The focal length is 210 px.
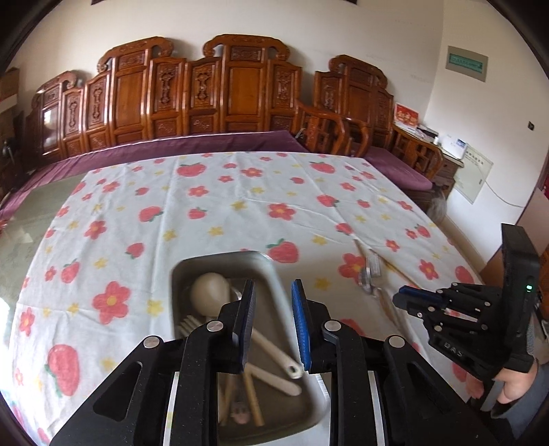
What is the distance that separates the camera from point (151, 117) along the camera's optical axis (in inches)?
37.00

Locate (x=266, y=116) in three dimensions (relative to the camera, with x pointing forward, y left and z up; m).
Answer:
(1.133, 0.047, 0.707)

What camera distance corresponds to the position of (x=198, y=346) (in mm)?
64

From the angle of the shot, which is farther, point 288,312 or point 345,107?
point 345,107

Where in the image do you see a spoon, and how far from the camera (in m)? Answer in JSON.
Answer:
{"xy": [209, 292], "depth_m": 0.227}

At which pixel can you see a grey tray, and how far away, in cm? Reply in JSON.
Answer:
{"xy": [219, 262], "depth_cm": 25.3}

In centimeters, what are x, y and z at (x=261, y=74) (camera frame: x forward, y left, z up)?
(99.1, 7.5, 94.4)

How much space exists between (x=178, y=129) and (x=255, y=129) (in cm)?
46.3

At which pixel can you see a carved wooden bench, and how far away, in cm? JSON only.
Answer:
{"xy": [240, 92], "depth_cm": 102.4}

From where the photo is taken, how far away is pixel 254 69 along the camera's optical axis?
96.9 centimetres

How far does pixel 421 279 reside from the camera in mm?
326

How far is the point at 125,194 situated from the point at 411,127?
1.98 m

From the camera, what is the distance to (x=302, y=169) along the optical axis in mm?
579

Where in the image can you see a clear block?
(374, 266)

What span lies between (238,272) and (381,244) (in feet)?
0.93

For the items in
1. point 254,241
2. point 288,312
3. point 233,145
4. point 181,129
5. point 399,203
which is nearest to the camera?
point 288,312

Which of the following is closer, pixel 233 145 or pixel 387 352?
pixel 387 352

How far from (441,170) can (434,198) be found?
292 mm

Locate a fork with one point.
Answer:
(190,324)

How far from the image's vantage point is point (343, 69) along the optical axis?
1.07 meters

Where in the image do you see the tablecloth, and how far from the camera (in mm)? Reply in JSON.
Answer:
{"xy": [240, 206], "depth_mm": 413}

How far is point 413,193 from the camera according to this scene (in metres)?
1.01

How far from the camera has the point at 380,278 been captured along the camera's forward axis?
0.32 m
